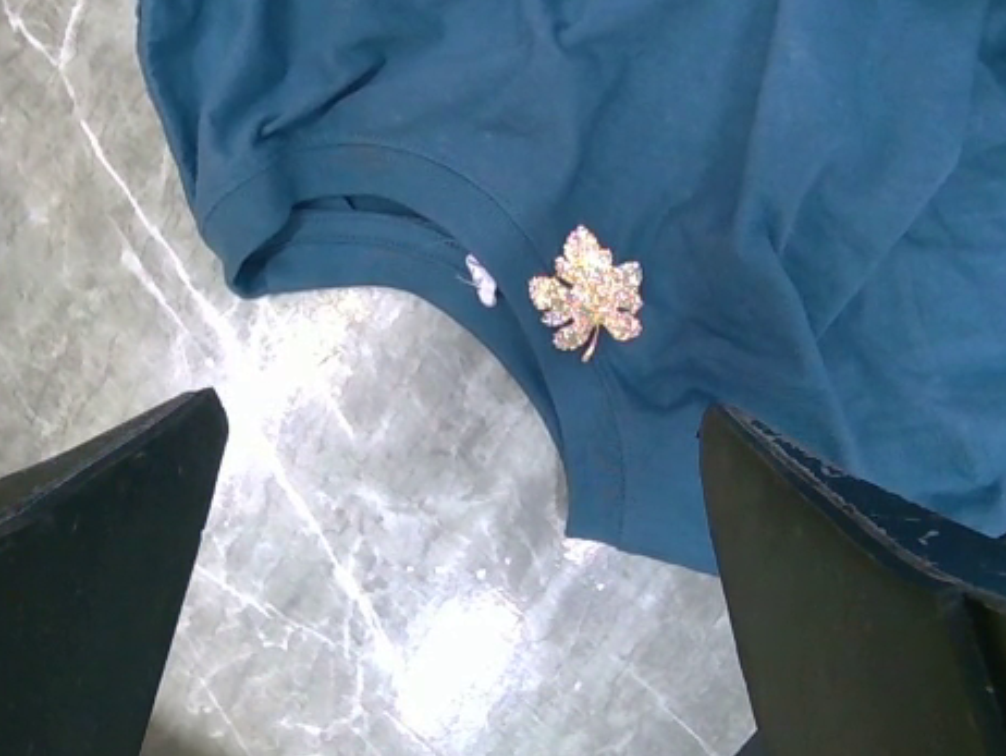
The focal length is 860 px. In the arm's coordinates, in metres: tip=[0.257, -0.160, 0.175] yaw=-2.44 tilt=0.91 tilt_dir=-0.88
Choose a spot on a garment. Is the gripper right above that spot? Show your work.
Garment: pixel (839, 51)
Spot straight below the gripper: (473, 376)
Offset right in the image ≈ 0.114 m
Offset up in the image ≈ 0.105 m
Image right, in the arm's axes = (cos(yaw), sin(yaw)) = (cos(-2.44), sin(-2.44)) = (-0.764, -0.645)
Image up, in the arm's axes = (-sin(yaw), cos(yaw)) = (0.645, -0.764)
Move = offset right × image right + offset up × image up = 0.114 × (-0.764, -0.645) + 0.105 × (0.645, -0.764) = (-0.019, -0.154) m
Goal = tip + move = (0.257, -0.160) + (-0.019, -0.154) = (0.238, -0.314) m
Length of the move = √((-0.019)² + (-0.154)²) = 0.155 m
Lined up (within 0.02 m)? 0.155 ≥ 0.02, so no
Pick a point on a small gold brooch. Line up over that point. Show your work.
Small gold brooch: pixel (593, 295)
Spot straight below the gripper: (473, 376)
Offset right in the image ≈ 0.042 m
Offset up in the image ≈ 0.030 m
Image right, in the arm's axes = (cos(yaw), sin(yaw)) = (cos(-2.44), sin(-2.44)) = (-0.764, -0.645)
Image up, in the arm's axes = (-sin(yaw), cos(yaw)) = (0.645, -0.764)
Move = offset right × image right + offset up × image up = 0.042 × (-0.764, -0.645) + 0.030 × (0.645, -0.764) = (-0.013, -0.050) m
Goal = tip + move = (0.257, -0.160) + (-0.013, -0.050) = (0.244, -0.210) m
Length of the move = √((-0.013)² + (-0.050)²) = 0.052 m
Lined up already (within 0.02 m)? 0.052 ≥ 0.02, so no
